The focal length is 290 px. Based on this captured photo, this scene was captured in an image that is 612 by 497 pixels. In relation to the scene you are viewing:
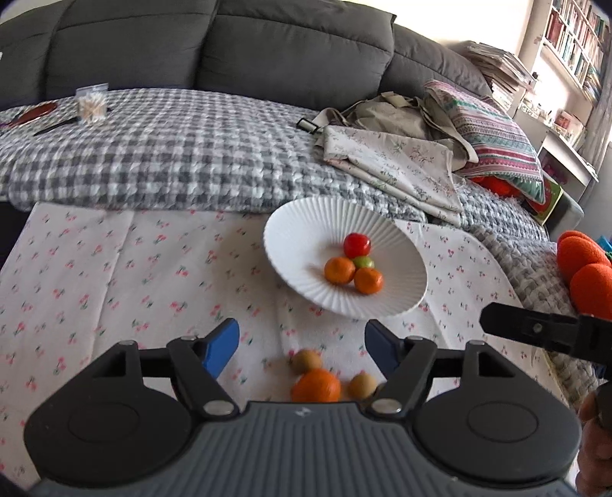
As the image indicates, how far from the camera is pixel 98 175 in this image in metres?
0.328

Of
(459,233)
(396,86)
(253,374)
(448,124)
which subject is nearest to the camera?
(253,374)

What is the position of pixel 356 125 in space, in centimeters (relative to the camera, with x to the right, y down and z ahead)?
(14.2, -33.8, 67.5)

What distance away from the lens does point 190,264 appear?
0.319m

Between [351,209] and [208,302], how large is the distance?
0.252 m

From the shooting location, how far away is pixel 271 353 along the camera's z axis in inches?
10.45

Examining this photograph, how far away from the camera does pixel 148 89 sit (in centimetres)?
62.0

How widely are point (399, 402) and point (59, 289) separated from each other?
350 mm

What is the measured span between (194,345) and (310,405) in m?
0.055

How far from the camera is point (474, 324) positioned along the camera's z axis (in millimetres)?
354

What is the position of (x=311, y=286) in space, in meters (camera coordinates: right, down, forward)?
(0.011, 0.033, 0.309)

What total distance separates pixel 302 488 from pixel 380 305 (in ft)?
0.946

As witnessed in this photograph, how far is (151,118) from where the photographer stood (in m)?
0.457

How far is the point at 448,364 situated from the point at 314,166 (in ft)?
1.392

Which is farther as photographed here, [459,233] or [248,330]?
[459,233]

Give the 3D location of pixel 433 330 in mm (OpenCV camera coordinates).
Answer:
(171, 96, 334)

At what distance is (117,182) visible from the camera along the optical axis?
339 mm

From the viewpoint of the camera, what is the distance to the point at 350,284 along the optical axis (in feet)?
1.154

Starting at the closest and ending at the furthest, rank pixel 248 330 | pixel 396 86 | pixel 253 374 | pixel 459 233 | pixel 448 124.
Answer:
pixel 253 374
pixel 248 330
pixel 459 233
pixel 448 124
pixel 396 86

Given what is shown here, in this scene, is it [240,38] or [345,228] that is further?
[240,38]

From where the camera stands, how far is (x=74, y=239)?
0.292 meters

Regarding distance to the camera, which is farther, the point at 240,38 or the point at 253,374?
the point at 240,38
